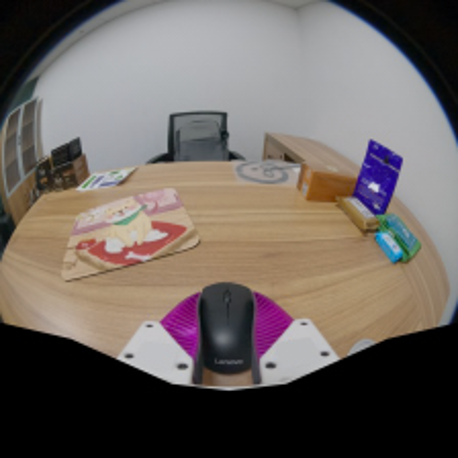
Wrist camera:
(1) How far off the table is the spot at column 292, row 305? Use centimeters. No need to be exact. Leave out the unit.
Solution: 0
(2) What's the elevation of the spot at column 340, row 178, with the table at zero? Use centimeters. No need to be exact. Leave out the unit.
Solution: 7
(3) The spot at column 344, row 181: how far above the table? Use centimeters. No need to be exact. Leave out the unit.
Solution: 6
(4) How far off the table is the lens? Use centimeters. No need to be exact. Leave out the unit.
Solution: 19
